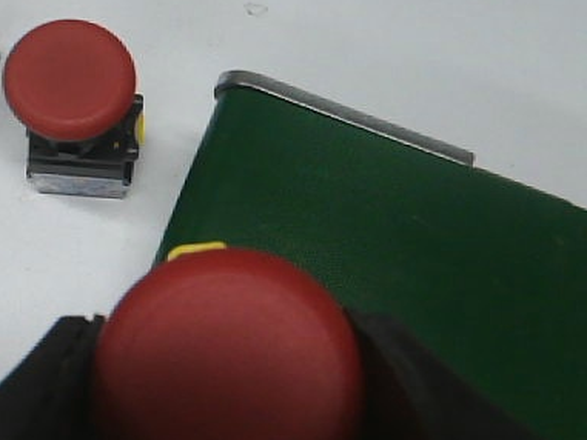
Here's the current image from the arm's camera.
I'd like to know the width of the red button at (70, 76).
About 37 millimetres.
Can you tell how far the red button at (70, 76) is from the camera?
About 219 millimetres.
